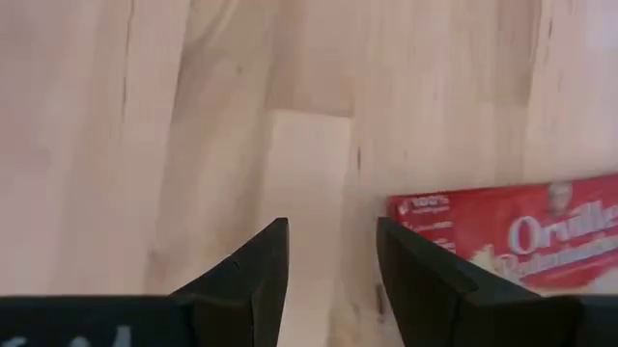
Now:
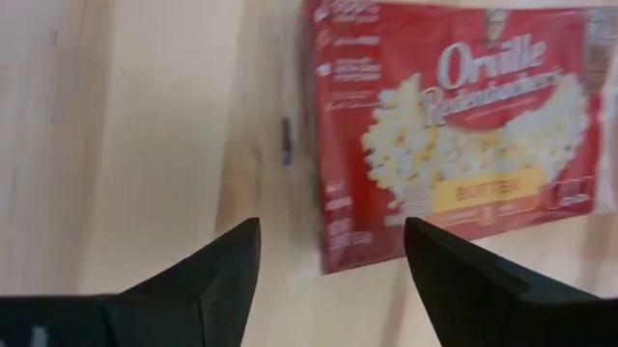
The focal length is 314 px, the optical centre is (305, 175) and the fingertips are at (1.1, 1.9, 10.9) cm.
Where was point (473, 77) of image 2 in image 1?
[545, 242]
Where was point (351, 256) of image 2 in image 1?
out of view
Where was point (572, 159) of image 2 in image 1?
out of view
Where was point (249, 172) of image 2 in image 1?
[351, 323]
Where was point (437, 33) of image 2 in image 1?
[504, 210]
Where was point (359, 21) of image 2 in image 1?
[434, 211]
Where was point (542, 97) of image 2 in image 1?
out of view
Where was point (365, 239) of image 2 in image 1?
out of view
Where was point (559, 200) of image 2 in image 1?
out of view
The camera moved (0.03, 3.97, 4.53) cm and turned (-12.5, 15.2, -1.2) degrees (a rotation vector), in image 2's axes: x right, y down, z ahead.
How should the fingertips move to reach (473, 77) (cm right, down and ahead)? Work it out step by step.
In image 1: (545, 242)
Lens distortion: small
Corrected for the turn = (545, 242) rotated by (12.5, -15.2, 1.2) degrees = (429, 171)
Disparity in y = 171 - 77 = 94 px
Pixels from centre = 171 - 175 = -4 px
Depth = (focal length * move down - pixels from centre * move ahead) / disparity = (314 * 3.97 - (-4) * 4.53) / 94 = (1246.58 - (-18.12)) / 94 = 1264.7 / 94 = 13.5 cm
Right of the camera = (x - centre x) * depth / focal length = (473 - 305) * 13.5 / 314 = 7.2 cm
Down from the camera = (y - centre y) * depth / focal length = (77 - 175) * 13.5 / 314 = -4.2 cm
Offset = (right, down, depth) - fingertips = (7.2, -4.2, 13.5) - (1.1, 1.9, 10.9) = (6.1, -6.1, 2.6) cm
Between the fingers? no
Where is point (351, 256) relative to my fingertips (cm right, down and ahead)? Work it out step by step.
In image 1: out of view, so can't triangulate
Depth by eye ~ 12.3 cm
Right of the camera = (x - centre x) * depth / focal length = (351 - 305) * 12.3 / 314 = 1.8 cm
Down from the camera = (y - centre y) * depth / focal length = (256 - 175) * 12.3 / 314 = 3.2 cm
Offset = (right, down, depth) - fingertips = (1.8, 3.2, 12.3) - (1.1, 1.9, 10.9) = (0.7, 1.3, 1.4) cm
Between the fingers? maybe
